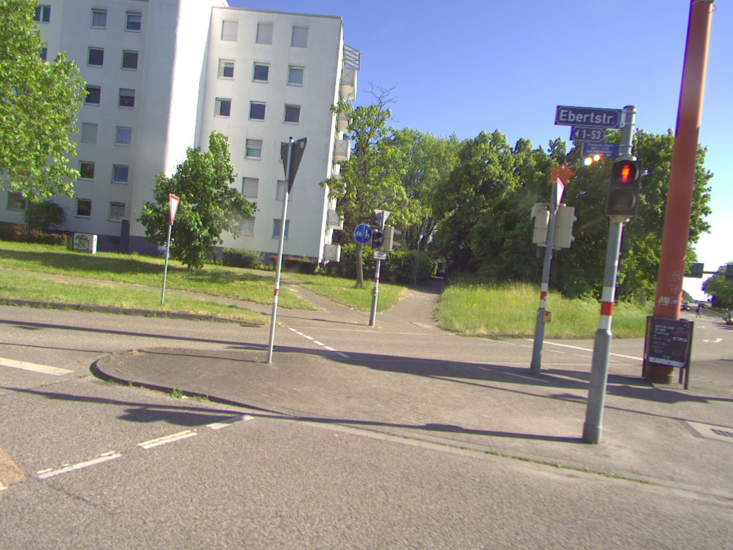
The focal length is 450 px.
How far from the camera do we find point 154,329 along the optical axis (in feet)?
28.6

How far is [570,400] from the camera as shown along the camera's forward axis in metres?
6.81

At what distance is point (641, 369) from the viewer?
11.1 metres

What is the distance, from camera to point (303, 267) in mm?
28514

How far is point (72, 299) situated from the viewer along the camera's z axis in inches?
421

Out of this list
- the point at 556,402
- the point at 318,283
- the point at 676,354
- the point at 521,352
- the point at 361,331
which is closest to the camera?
the point at 556,402

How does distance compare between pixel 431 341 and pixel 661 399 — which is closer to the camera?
pixel 661 399

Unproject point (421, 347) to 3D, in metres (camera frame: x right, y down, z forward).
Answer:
(1.28, 1.66, 10.73)

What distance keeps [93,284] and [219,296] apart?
4.33m

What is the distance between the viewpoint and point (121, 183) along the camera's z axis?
110 ft

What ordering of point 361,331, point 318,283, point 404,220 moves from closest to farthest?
point 361,331 → point 404,220 → point 318,283

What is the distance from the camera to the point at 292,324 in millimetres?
12514

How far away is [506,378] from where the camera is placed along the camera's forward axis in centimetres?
803

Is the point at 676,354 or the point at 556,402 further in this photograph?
the point at 676,354

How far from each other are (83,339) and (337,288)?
1567cm

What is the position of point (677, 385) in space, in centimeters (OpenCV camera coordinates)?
(619, 212, 931)

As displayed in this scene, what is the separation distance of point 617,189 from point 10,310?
11.0m

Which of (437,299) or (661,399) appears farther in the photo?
(437,299)

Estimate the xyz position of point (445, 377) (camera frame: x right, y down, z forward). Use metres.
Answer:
(1.28, 1.61, 7.43)

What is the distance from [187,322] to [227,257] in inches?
735

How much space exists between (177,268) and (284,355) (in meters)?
16.9

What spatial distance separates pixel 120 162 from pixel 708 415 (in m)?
37.1

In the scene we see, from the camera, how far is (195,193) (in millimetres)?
21702
